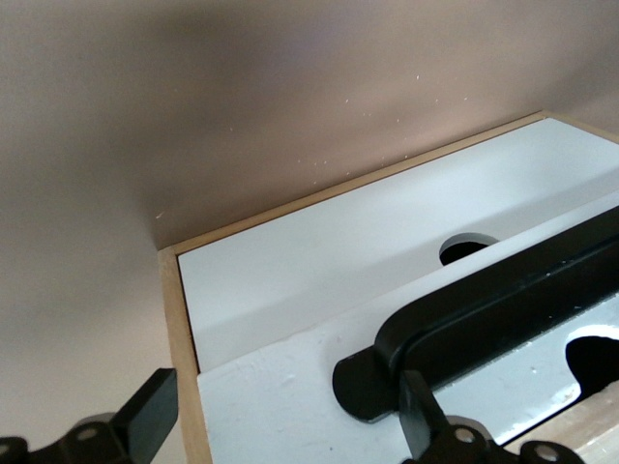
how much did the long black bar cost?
can't tell from the photo

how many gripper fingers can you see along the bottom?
there are two gripper fingers.

I need to know which of the point at (510, 66) and the plain white panel at pixel (329, 256) is farther from the camera.
the point at (510, 66)

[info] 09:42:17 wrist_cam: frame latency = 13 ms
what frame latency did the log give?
the log gave a frame latency of 13 ms.

Is distance camera to the point at (377, 449) smaller than 7.2 centimeters?
no

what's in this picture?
a tilted close-up of white panels with light wood-coloured edges, a long black handle-like bar and dark round holes, with black gripper fingers at the bottom and a plain brownish-grey surface behind.

